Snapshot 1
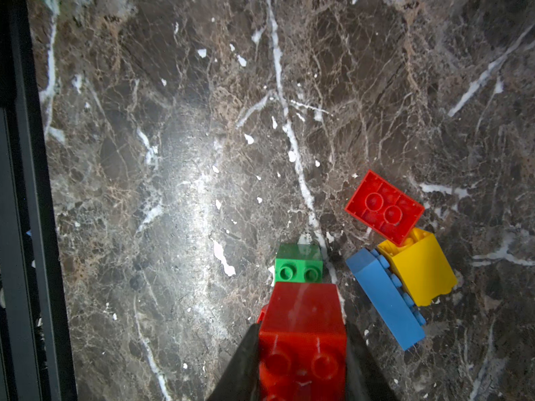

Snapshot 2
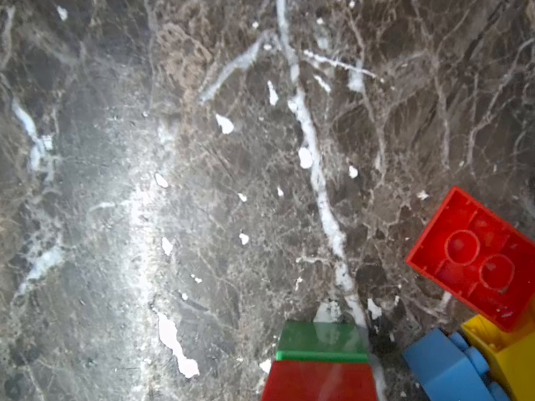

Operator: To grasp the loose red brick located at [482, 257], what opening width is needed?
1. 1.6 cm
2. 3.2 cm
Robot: 2.
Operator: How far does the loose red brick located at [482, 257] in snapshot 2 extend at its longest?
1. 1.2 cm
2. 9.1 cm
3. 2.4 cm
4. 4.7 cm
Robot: 4.
